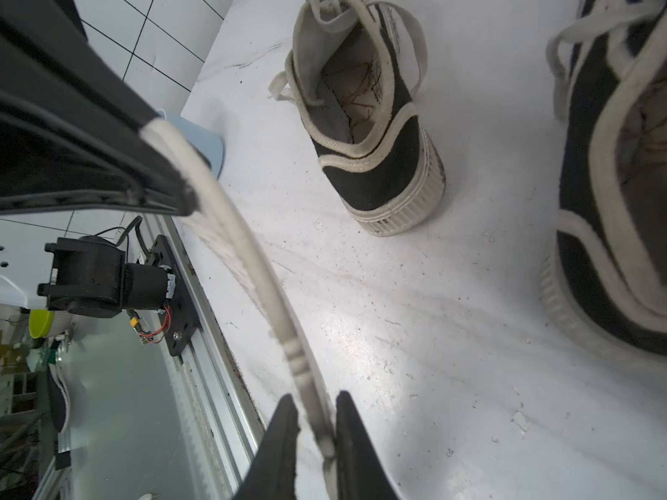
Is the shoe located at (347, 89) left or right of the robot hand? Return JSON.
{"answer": "right"}
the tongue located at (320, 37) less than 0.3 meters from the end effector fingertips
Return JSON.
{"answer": true}
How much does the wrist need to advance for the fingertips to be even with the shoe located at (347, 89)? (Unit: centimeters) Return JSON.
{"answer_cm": 20.9}
